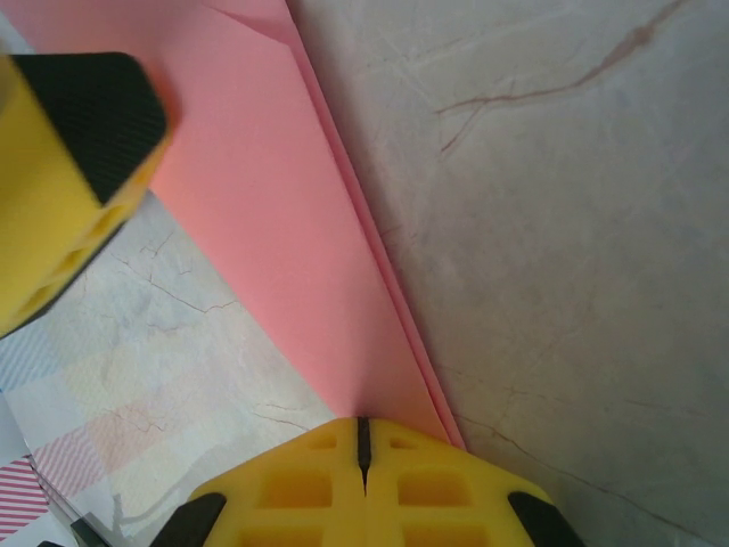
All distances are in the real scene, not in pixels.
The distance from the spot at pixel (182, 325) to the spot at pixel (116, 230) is 4.1 cm.
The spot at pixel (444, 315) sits 7.2 cm from the camera.
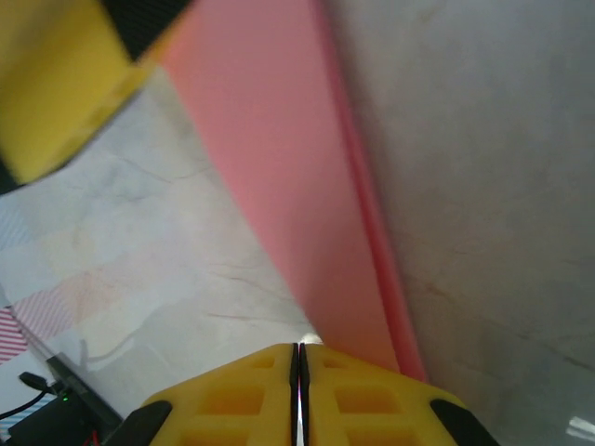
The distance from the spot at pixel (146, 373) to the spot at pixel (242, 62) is 20.0 cm.
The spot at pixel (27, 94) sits 7.9 cm from the camera.
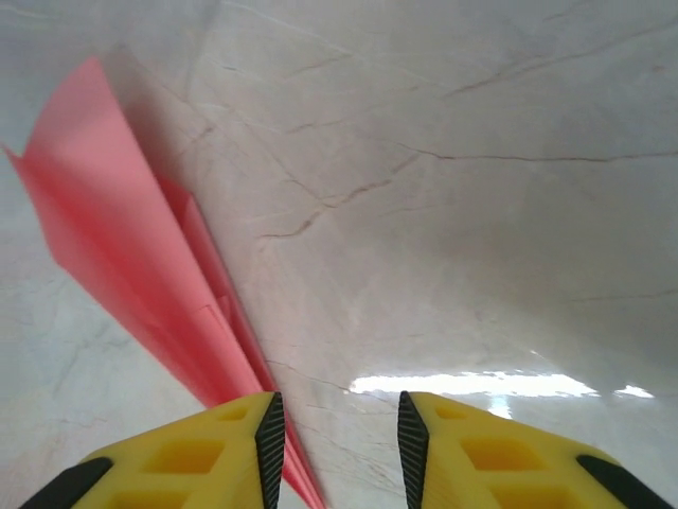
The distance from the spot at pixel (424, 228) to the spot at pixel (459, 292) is 2.1 cm.
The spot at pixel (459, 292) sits 12.0 cm from the camera.
